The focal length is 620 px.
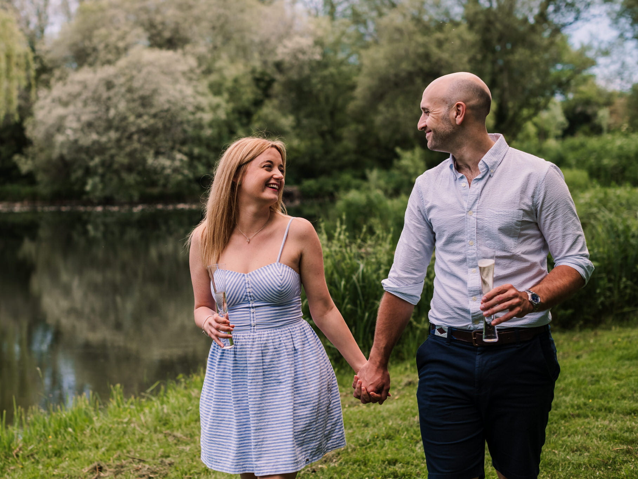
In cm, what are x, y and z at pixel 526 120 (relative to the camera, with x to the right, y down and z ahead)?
(885, -509, 2656)

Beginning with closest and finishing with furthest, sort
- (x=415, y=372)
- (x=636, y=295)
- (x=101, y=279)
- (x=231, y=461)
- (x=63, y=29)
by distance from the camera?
(x=231, y=461), (x=415, y=372), (x=636, y=295), (x=101, y=279), (x=63, y=29)

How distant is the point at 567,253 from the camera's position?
2.17 metres

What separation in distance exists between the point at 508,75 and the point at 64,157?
813 inches

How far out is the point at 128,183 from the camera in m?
28.4

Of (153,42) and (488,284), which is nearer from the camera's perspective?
(488,284)

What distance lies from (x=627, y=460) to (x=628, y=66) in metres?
24.3

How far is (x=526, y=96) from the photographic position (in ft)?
85.6

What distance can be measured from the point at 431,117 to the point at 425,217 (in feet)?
1.26

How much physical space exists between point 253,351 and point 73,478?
2513mm

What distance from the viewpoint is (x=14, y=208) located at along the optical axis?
32.5 meters

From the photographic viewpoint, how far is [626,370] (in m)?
5.04

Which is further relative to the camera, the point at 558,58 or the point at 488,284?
the point at 558,58

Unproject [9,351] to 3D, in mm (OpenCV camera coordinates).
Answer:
(-4797, 1736, 9524)

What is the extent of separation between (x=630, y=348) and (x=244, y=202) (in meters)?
4.48

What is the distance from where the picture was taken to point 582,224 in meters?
9.31

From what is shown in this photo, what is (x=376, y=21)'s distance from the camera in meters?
27.0

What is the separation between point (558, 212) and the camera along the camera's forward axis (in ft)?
7.09

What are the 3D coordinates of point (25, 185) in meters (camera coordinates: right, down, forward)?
(-16.72, -3.06, 34.95)

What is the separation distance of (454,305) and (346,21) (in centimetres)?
3283

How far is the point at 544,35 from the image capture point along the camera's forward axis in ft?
85.9

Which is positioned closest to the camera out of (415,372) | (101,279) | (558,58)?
(415,372)

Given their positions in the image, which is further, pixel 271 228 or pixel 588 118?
pixel 588 118
